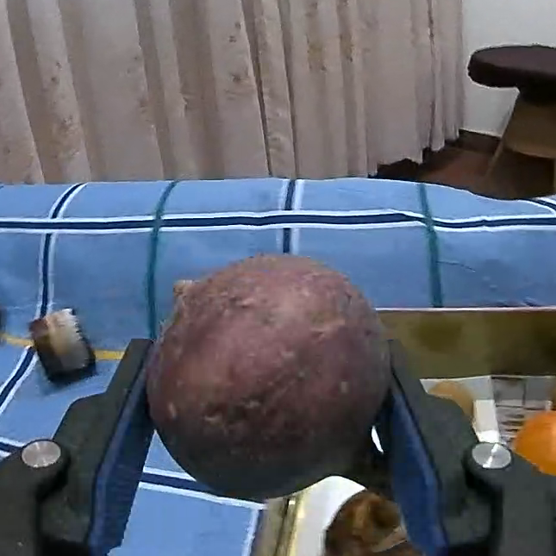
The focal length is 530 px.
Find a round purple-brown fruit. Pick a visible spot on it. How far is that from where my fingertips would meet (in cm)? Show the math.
Where the fingertips would meet: at (264, 361), depth ≈ 12.9 cm
Round purple-brown fruit: at (266, 377), depth ≈ 8.1 cm
Forward = object depth - fingertip depth = 8.1 - 12.9 = -4.8 cm
Right of the fingertips ≈ 0.0 cm
Down from the fingertips ≈ -1.1 cm
Straight-line distance = √(forward² + right² + down²) = √((-4.8)² + 0.0² + (-1.1)²) = 4.9 cm
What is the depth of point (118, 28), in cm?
110.1
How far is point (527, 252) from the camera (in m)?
0.24
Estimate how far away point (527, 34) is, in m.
2.07
